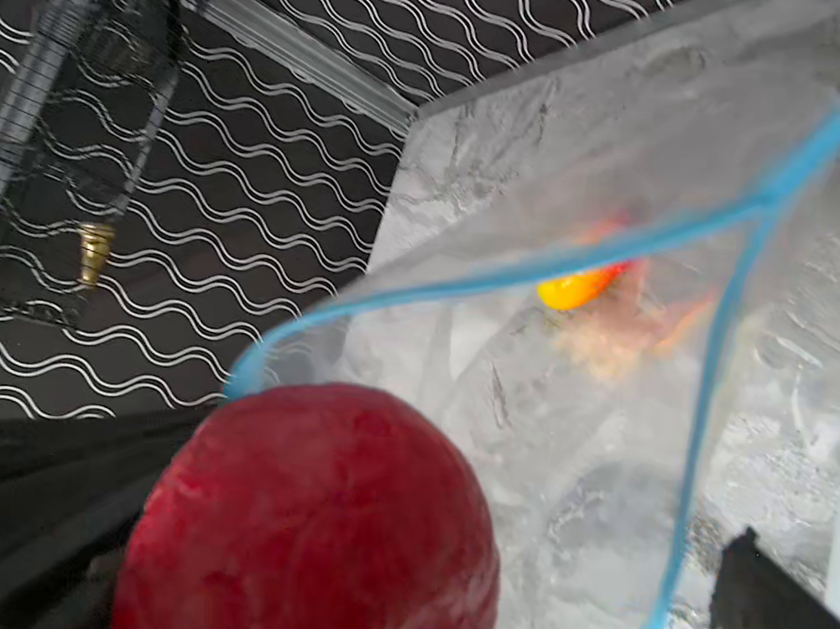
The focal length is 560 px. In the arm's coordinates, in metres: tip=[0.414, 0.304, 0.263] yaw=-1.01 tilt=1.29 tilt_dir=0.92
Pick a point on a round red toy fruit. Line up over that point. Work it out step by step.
Round red toy fruit: pixel (306, 601)
Spot straight below the gripper: (431, 573)
Offset right in the image ≈ 0.005 m (measured in the arm's xy plane; from this camera angle, the point appears left of the landing spot)
Offset up in the image ≈ -0.007 m
Image right, in the arm's axes = (cos(yaw), sin(yaw)) = (cos(-1.01), sin(-1.01)) = (0.532, -0.847)
Image up, in the arm's axes = (-sin(yaw), cos(yaw)) = (0.847, 0.532)
Move = offset right × image right + offset up × image up = 0.005 × (0.532, -0.847) + (-0.007) × (0.847, 0.532) = (-0.003, -0.008) m
Target = tip + move = (0.414, 0.304) + (-0.003, -0.008) = (0.411, 0.296) m
Length of the move = √((-0.003)² + (-0.008)²) = 0.009 m
Lined up already (within 0.02 m)? 0.009 < 0.02, so yes
